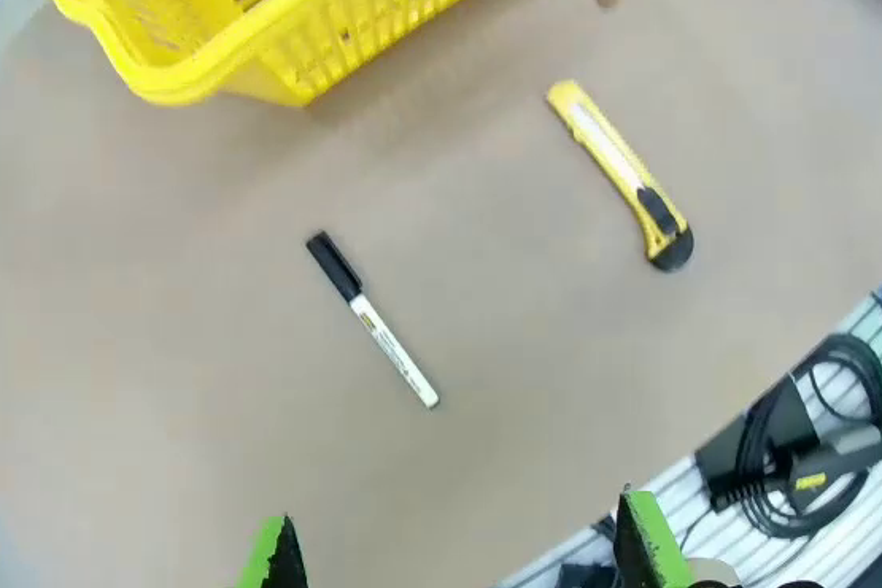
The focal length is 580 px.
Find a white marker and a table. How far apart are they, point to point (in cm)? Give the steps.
White marker: at (371, 320), depth: about 37.6 cm
Table: at (104, 434), depth: about 40.3 cm
Gap in the image plane: about 23.3 cm
Depth gap = 40.3 - 37.6 = 2.7 cm
Total distance = sqrt(gap in the image plane^2 + depth gap^2) = sqrt(23.3^2 + 2.7^2) = 23.5 cm
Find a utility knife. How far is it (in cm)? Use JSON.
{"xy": [620, 174], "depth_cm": 35.7}
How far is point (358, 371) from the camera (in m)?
0.389
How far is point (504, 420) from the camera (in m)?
0.391
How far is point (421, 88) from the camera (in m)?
0.358
